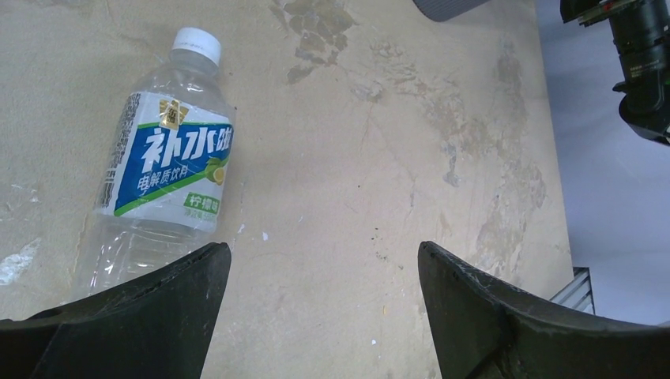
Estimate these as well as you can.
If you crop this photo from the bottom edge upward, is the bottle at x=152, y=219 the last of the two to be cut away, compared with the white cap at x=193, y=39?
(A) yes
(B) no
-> B
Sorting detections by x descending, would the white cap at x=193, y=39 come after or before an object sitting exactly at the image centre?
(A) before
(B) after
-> B
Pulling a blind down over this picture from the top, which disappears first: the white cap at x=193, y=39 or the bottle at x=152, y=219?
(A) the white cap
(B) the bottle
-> A
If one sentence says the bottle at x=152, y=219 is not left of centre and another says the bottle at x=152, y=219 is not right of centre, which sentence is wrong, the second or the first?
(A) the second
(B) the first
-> B
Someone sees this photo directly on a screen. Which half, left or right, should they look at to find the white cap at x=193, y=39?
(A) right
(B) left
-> B
